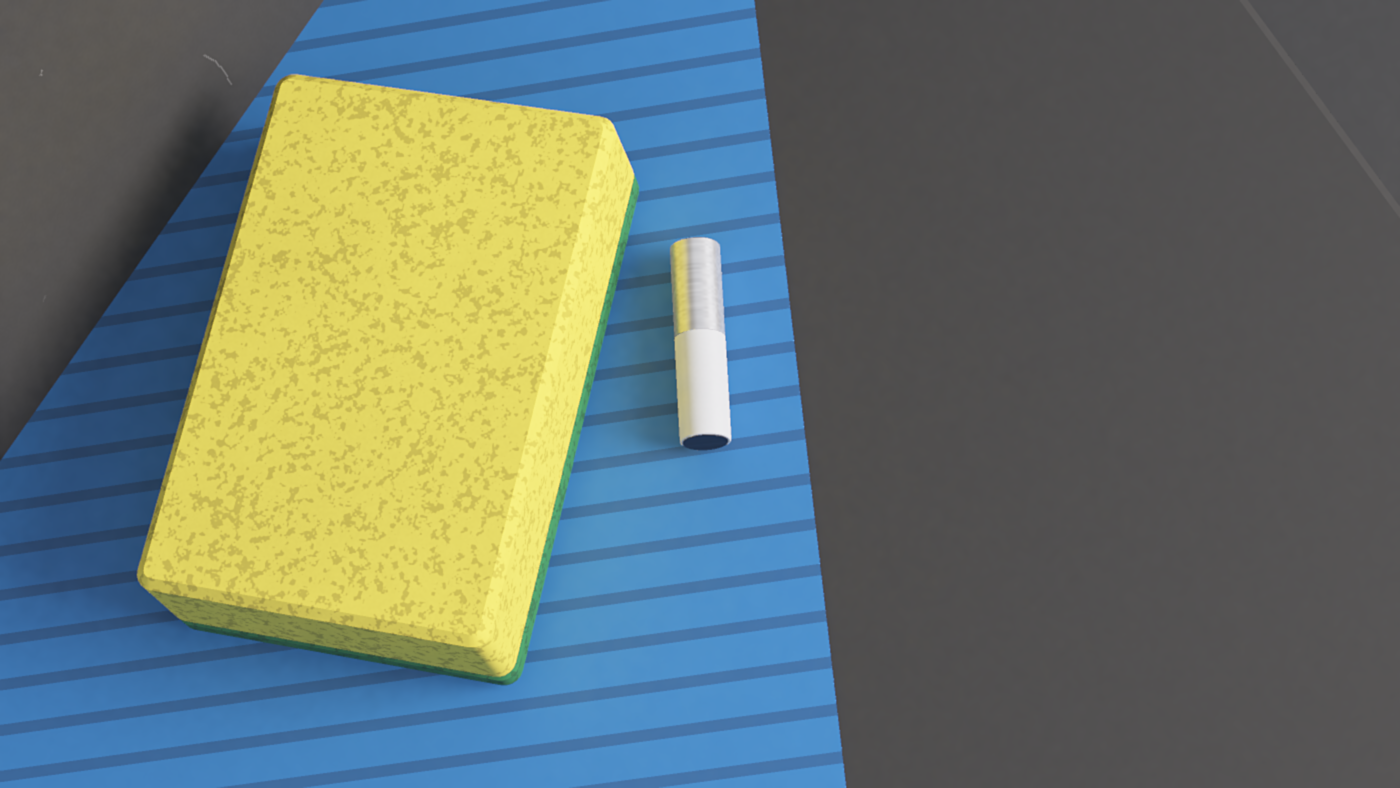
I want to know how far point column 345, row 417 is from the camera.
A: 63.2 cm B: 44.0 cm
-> A
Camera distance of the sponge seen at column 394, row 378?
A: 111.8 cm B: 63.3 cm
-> B
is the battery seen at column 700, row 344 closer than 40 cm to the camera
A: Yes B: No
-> B
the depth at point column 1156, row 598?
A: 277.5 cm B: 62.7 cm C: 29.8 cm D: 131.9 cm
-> B
